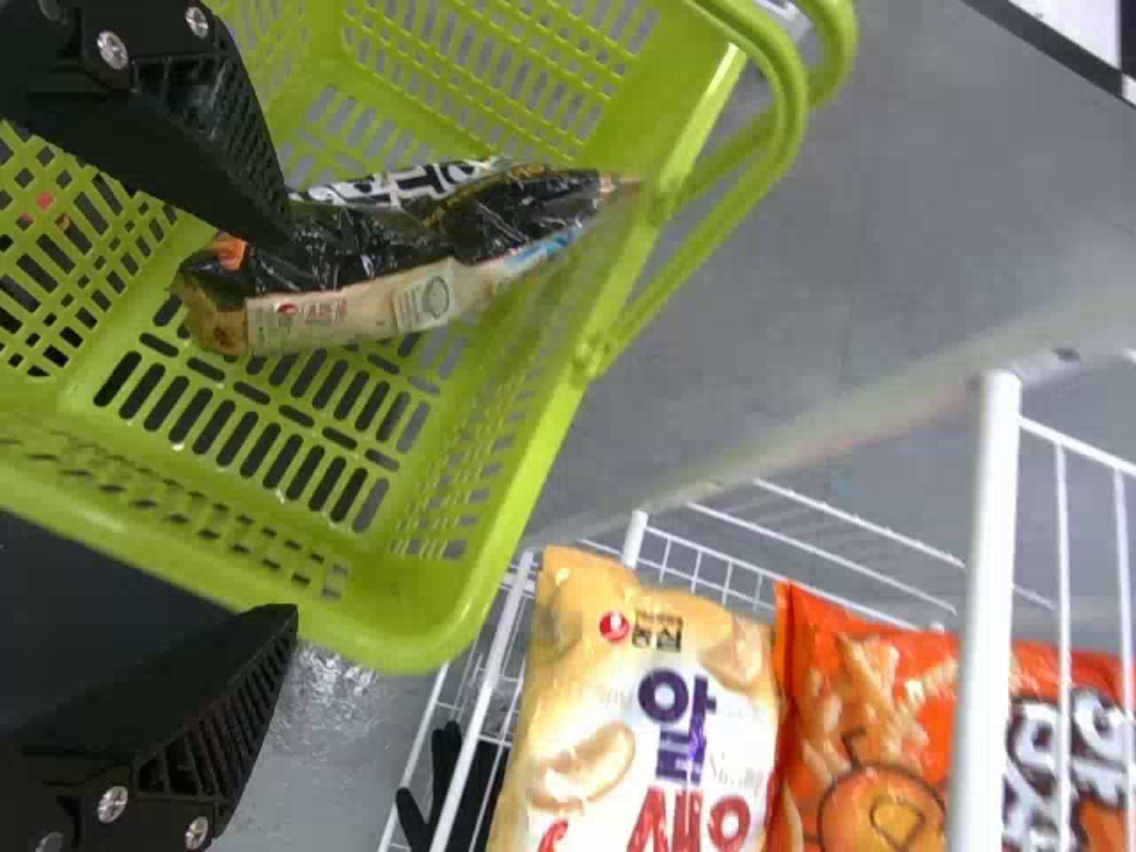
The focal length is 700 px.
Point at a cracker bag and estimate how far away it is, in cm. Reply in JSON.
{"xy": [645, 744], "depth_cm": 35.2}
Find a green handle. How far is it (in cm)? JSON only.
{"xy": [774, 134], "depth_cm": 17.9}
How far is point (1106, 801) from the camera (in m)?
0.335
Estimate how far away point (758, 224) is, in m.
1.475
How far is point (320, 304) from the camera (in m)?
0.282
